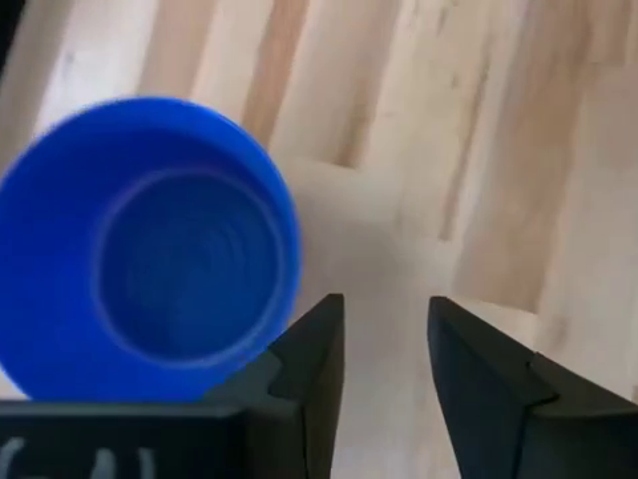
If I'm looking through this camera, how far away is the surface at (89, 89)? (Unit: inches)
8.1 inches
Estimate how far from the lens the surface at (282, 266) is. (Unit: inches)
7.2 inches
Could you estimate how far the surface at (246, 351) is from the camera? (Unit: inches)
7.2 inches
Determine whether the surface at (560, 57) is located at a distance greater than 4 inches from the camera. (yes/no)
Yes
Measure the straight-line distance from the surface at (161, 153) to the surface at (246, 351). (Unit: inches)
3.5 inches
